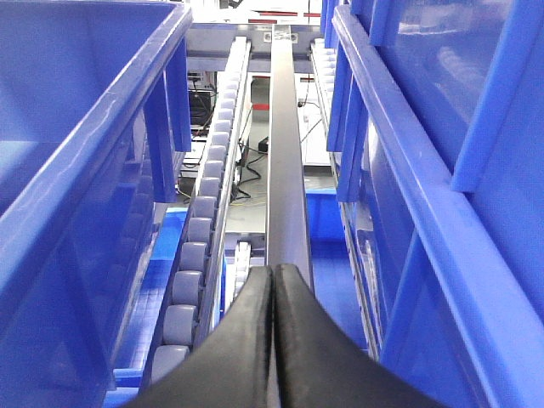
- Roughly how far is the surface at <85, 392> from the surface at <164, 349> in the actual scene? Measure in centimeters.
= 7.7
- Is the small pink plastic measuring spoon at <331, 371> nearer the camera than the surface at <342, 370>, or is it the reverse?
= Not in the image.
